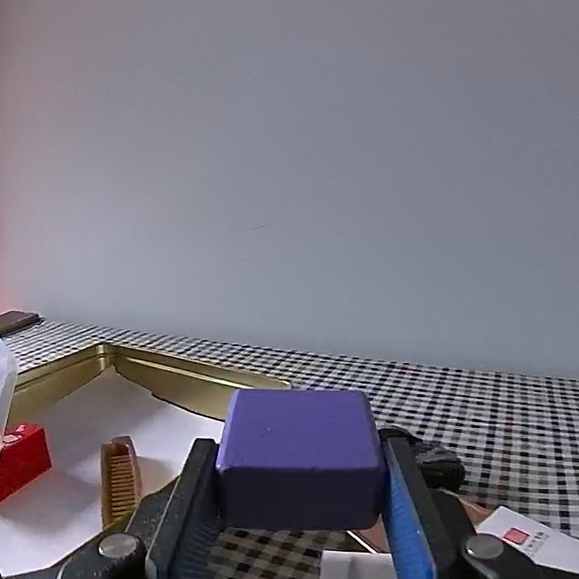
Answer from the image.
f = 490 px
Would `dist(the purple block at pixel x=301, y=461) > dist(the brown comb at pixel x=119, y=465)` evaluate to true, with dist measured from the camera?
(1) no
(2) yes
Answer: 1
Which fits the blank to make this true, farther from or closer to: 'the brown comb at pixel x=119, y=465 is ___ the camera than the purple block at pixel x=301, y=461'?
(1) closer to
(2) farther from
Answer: 2
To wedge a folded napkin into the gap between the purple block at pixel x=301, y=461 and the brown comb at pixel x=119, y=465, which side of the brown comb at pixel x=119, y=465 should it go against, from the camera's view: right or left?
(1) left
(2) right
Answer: 2
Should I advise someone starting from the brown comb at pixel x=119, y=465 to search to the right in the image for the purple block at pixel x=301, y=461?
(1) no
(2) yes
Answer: 2
